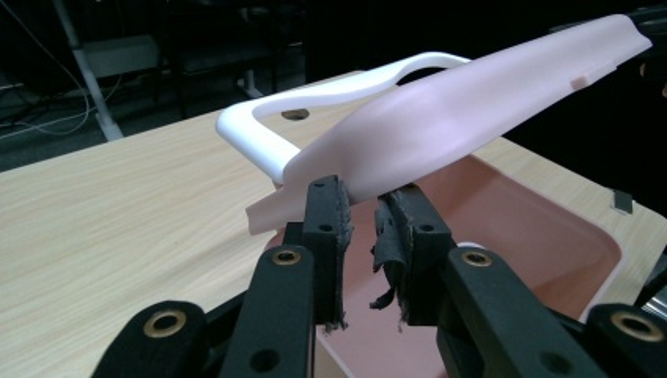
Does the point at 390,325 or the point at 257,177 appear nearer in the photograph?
the point at 390,325

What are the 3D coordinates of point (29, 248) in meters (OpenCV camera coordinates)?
(-0.320, 0.062, 0.356)

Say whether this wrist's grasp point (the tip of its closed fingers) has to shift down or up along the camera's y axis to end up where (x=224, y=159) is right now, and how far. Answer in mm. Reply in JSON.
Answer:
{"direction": "up", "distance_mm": 50}

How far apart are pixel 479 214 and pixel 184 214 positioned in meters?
0.326

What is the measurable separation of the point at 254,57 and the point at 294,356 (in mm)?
1453

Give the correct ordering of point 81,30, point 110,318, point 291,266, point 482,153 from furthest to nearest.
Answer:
point 81,30, point 482,153, point 110,318, point 291,266

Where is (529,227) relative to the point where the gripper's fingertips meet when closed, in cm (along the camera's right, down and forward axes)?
(15.8, 2.5, 17.7)

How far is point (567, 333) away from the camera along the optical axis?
5.2 centimetres

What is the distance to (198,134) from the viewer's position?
536 millimetres

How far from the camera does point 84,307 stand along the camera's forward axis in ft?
1.016

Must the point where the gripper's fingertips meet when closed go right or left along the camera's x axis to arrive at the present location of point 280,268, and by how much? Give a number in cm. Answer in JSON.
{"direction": "left", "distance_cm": 2.0}

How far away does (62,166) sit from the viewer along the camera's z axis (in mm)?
459

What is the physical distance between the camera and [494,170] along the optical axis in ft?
0.972

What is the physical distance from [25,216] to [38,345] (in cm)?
17.8

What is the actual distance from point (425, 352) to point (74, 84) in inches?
82.71

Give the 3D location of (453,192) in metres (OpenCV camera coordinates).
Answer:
(0.119, 0.004, 0.337)

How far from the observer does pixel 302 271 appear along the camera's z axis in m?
0.066

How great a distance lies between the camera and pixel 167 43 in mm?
1227

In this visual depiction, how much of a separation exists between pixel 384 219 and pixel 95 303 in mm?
337

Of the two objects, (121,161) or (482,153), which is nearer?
(121,161)

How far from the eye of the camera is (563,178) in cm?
50.7

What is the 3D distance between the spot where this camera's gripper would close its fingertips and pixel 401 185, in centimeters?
2.2

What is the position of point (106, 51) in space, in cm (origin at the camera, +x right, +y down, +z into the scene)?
(-96.4, -58.5, 143.6)

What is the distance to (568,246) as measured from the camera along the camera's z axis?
27.0 centimetres

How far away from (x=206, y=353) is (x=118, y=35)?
216.8cm

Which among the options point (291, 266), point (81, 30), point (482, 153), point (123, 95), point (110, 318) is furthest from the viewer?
point (123, 95)

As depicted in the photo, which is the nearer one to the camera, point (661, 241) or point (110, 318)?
point (110, 318)
